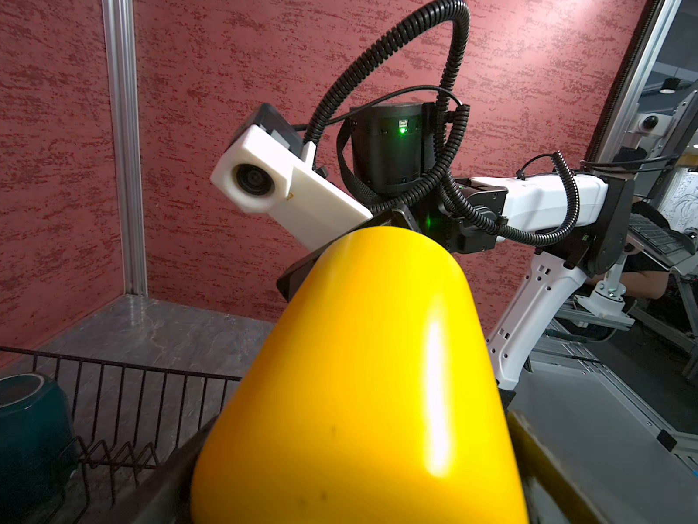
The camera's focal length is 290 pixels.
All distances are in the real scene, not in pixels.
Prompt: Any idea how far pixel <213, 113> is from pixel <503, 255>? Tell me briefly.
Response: Approximately 73.8 centimetres.

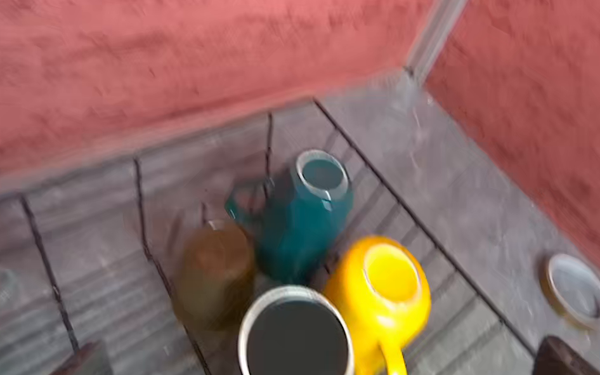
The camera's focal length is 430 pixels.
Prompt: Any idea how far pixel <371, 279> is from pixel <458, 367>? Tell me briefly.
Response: Approximately 19.3 centimetres.

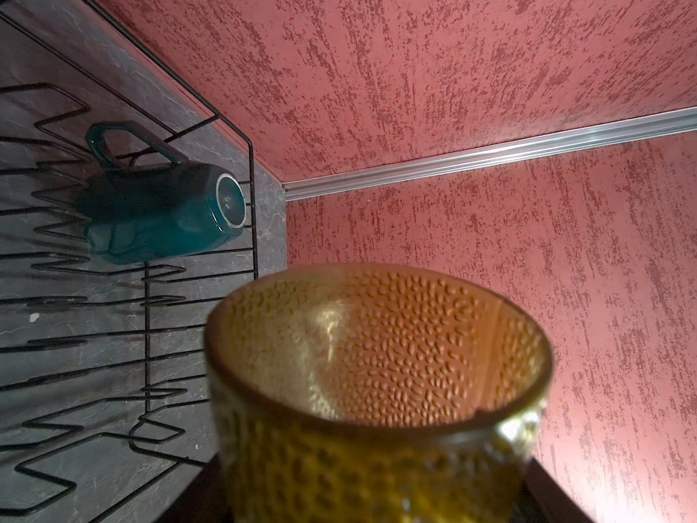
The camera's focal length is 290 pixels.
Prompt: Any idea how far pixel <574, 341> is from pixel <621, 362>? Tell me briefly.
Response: Approximately 9.1 centimetres.

